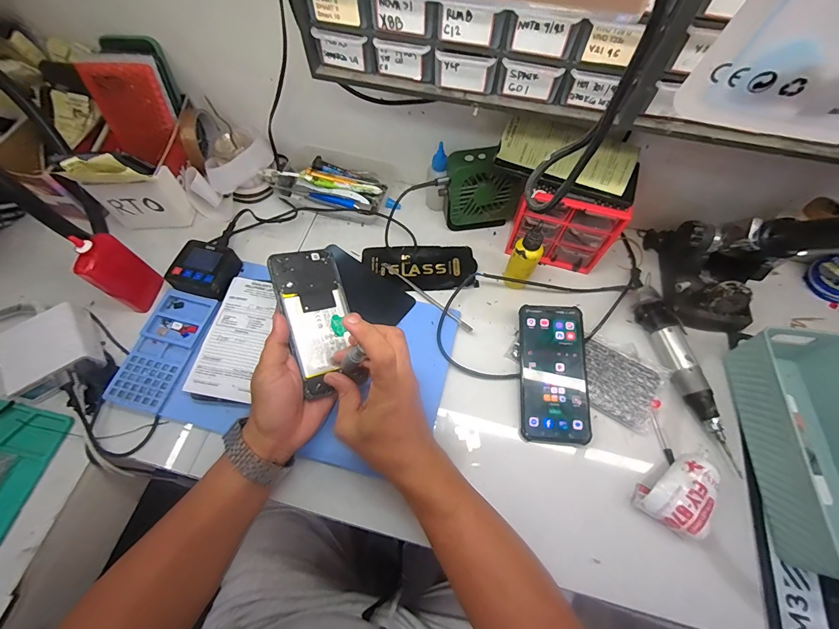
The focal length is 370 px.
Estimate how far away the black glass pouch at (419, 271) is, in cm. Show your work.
Opposite edges: (363, 263), (477, 263)
Actual size across the line of sight ≈ 16.4 cm
Size in pixels = 477 - 363 = 114 px
Depth = focal length × actual size / size in pixels = 370 × 16.4 / 114 = 53.2 cm
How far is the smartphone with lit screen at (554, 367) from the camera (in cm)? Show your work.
Opposite edges: (553, 306), (556, 444)
Actual size across the line of sight ≈ 16.8 cm
Size in pixels = √((556 - 553)² + (444 - 306)²) = 138 px
Depth = focal length × actual size / size in pixels = 370 × 16.8 / 138 = 45.0 cm
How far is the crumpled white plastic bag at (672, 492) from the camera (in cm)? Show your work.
Opposite edges: (633, 495), (718, 495)
Actual size across the line of sight ≈ 9.0 cm
Size in pixels = 718 - 633 = 85 px
Depth = focal length × actual size / size in pixels = 370 × 9.0 / 85 = 39.2 cm
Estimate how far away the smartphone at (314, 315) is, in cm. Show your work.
Opposite edges: (292, 252), (333, 392)
Actual size across the line of sight ≈ 16.3 cm
Size in pixels = √((333 - 292)² + (392 - 252)²) = 146 px
Depth = focal length × actual size / size in pixels = 370 × 16.3 / 146 = 41.3 cm
